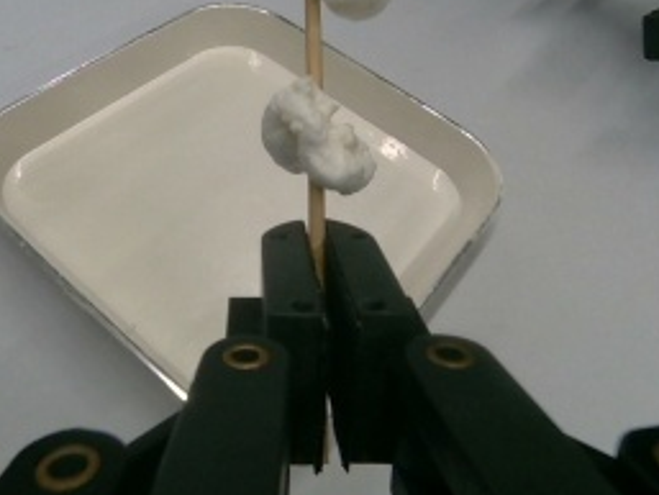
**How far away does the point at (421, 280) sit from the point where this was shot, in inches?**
7.8 inches

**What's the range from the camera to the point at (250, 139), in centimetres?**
22.1 centimetres

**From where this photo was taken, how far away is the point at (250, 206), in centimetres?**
20.2 centimetres

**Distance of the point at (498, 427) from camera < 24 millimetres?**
no

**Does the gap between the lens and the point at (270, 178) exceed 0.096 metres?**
yes

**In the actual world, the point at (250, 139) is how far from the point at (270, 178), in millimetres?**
21 millimetres

